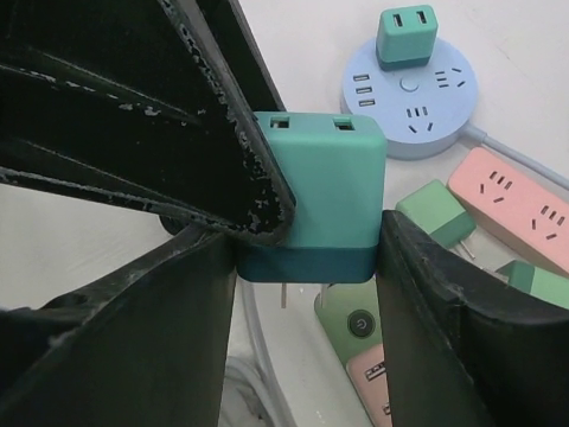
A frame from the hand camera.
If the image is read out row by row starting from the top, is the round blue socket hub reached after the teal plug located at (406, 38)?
yes
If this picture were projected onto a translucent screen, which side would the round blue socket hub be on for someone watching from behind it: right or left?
left
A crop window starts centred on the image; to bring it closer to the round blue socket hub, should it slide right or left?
right
